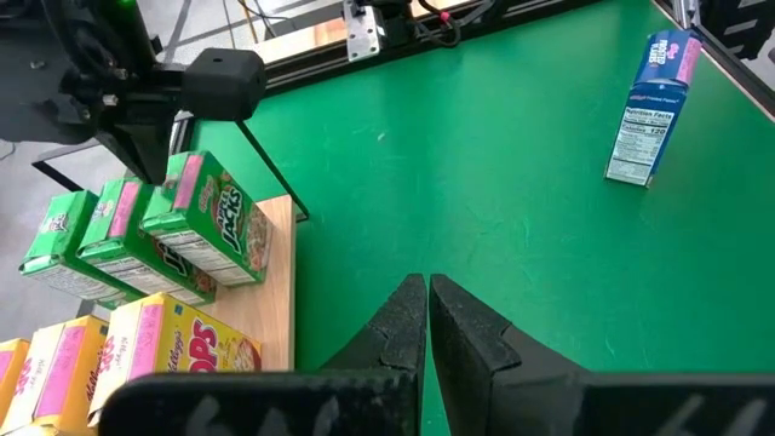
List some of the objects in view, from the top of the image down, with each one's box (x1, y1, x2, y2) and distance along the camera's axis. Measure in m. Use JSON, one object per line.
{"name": "blue cereal box", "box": [605, 30, 701, 187], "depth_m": 0.313}
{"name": "green cereal box", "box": [140, 151, 271, 286], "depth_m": 0.312}
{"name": "green cereal box", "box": [79, 178, 216, 305], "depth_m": 0.297}
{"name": "green cereal box", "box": [19, 191, 145, 309], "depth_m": 0.301}
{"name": "wooden shelf", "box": [199, 195, 295, 371], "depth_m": 0.373}
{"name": "yellow cereal box", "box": [90, 293, 260, 426], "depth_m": 0.244}
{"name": "yellow cereal box", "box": [0, 316, 108, 435], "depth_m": 0.237}

